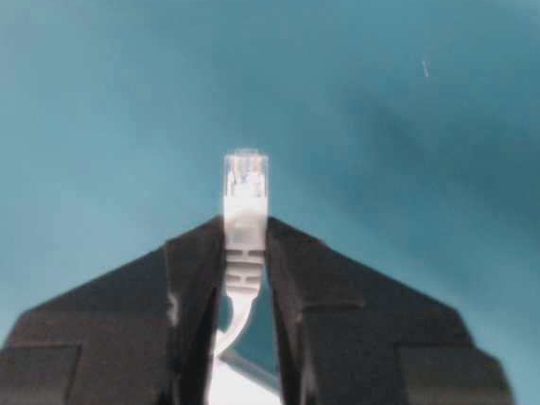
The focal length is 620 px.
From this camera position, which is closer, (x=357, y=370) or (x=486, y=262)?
(x=357, y=370)

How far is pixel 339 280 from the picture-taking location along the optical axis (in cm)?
9.8

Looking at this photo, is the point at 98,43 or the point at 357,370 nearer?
the point at 357,370

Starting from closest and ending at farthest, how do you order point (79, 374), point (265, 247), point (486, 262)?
point (79, 374), point (265, 247), point (486, 262)

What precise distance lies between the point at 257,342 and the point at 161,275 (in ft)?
0.382

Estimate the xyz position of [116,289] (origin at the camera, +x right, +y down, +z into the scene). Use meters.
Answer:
(-0.023, 0.013, 0.091)

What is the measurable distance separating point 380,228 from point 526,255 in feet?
0.168

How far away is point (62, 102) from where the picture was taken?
0.229 meters

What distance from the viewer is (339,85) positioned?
0.745 feet

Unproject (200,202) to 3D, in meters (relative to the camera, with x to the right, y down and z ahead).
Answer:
(-0.025, 0.000, 0.223)

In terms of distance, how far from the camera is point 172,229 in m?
0.222

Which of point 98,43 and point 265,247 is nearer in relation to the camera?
point 265,247

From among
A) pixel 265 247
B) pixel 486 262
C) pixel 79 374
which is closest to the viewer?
pixel 79 374

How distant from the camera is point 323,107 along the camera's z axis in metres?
0.226

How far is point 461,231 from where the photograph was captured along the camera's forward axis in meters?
0.219

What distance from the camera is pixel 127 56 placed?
23.1 centimetres

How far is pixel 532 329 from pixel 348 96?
104 millimetres

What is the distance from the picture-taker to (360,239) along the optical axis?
21.9 cm

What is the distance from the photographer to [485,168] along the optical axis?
22.1 centimetres

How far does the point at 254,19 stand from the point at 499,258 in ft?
0.408

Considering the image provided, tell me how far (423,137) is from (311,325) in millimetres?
155

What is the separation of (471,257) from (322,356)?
15.5cm

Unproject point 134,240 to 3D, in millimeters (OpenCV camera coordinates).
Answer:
(-49, 14, 221)
